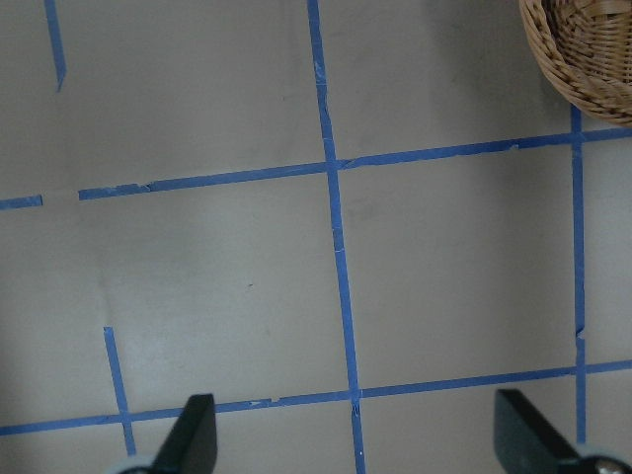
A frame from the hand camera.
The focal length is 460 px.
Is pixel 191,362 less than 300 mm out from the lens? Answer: no
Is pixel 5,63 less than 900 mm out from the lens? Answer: yes
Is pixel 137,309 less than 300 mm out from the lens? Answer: no
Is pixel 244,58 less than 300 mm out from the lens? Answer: no
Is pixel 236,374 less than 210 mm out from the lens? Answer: no
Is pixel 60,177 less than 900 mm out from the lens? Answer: yes
